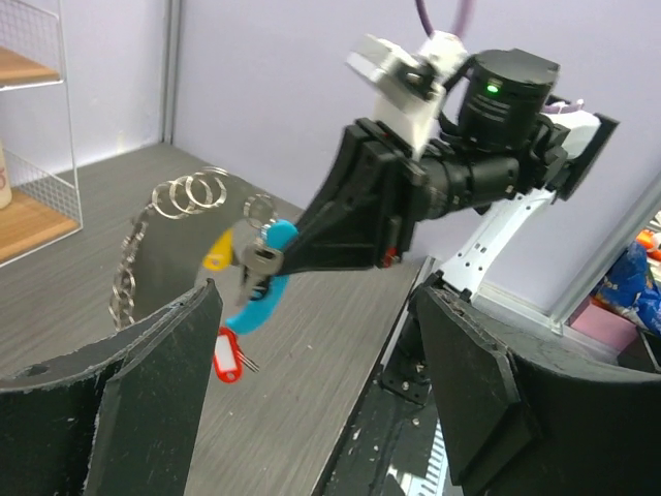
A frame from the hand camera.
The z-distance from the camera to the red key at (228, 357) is 32.8 cm.
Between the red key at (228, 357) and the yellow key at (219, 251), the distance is 9.8 cm.
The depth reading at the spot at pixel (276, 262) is 29.3 cm.
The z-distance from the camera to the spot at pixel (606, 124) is 49.2 cm.
